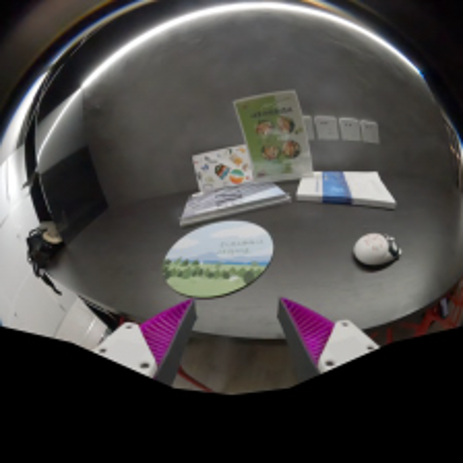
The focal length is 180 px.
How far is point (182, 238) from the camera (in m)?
0.416
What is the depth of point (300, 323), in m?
0.106
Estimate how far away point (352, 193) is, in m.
0.402
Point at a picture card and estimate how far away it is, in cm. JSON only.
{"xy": [269, 125], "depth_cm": 50.7}
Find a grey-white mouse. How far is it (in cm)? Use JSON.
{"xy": [375, 249], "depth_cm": 20.7}
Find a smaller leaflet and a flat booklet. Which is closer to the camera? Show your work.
Smaller leaflet: at (224, 168), depth ≈ 65.6 cm
Flat booklet: at (232, 203), depth ≈ 50.7 cm
Depths: 50.7 < 65.6
Answer: flat booklet
